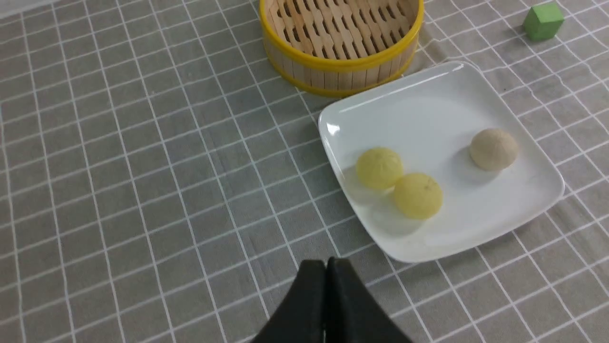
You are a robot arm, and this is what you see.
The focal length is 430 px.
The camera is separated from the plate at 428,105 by 0.557 metres.
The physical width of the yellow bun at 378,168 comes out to 0.051 metres.
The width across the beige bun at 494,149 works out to 0.050 metres.
